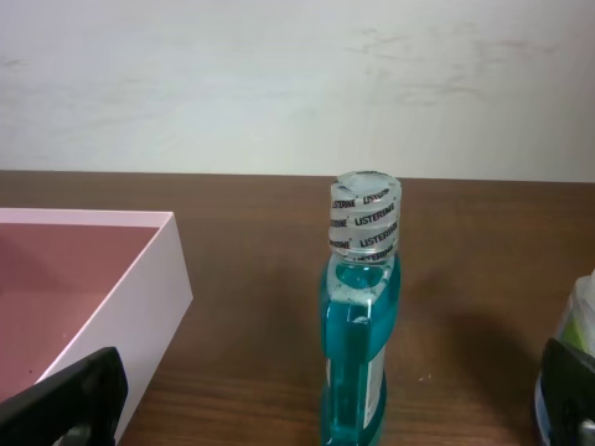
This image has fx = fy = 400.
| farther-by the spot at [324, 237] vs the spot at [269, 398] | 0.185 m. |
| range to the spot at [107, 213] | 0.344 m. |
| depth reading for the spot at [145, 423] | 0.273 m. |
| the spot at [594, 206] camera range | 0.504 m. |
